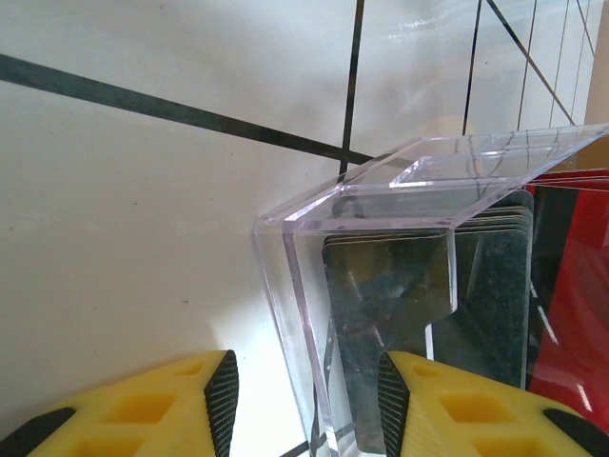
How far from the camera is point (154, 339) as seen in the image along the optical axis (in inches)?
3.30

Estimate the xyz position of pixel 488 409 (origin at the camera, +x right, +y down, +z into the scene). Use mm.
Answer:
(34, 33, 68)

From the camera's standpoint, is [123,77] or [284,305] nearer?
[123,77]

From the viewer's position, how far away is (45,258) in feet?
0.22

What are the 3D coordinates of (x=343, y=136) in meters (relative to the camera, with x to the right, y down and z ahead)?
(0.014, -0.031, 0.124)

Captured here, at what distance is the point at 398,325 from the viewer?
10.8 cm

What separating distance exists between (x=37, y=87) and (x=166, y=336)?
5.5 cm

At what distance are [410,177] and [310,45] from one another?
0.167 feet

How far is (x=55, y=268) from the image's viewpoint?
68 mm

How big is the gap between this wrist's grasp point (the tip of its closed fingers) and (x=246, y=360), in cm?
2.0

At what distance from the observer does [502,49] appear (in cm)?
22.5

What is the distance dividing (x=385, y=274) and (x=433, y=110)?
0.321ft

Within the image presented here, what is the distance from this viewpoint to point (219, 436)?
7.9cm

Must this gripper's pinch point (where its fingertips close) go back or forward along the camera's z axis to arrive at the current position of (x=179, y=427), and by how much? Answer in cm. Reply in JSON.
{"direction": "back", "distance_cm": 3.5}

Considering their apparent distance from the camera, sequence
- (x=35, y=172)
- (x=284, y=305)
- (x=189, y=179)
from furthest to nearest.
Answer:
(x=284, y=305)
(x=189, y=179)
(x=35, y=172)

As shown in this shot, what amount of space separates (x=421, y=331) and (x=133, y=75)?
94mm

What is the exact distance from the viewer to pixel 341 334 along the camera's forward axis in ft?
0.39

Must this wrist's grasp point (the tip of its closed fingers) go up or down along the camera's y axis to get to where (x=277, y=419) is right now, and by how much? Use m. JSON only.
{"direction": "down", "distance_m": 0.025}

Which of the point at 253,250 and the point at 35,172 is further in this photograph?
the point at 253,250

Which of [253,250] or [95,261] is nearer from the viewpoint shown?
[95,261]

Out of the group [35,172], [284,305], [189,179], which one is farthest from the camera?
[284,305]

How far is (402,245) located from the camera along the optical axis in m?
0.10

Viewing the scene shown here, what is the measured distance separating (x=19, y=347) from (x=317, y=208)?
7.7 centimetres

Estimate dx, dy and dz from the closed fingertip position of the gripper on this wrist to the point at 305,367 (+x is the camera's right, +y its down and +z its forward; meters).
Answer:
(0.000, 0.011, 0.031)

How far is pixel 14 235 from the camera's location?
6.3cm

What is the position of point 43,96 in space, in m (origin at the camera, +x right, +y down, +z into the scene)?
(-0.044, -0.023, 0.063)

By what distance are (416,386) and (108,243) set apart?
66mm
